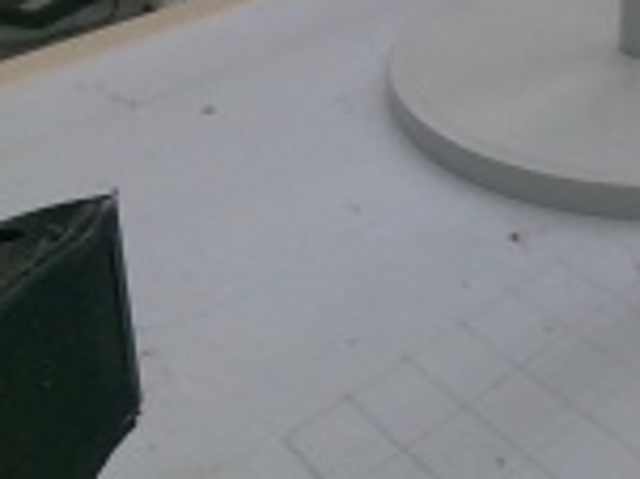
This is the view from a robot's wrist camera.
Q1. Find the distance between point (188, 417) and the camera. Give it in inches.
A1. 9.9 in

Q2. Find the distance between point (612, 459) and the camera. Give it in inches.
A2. 8.5 in

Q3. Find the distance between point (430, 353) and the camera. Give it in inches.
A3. 10.0 in

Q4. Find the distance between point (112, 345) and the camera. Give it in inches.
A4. 3.6 in

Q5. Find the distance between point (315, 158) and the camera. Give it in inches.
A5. 13.7 in

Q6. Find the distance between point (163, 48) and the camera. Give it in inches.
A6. 17.6 in

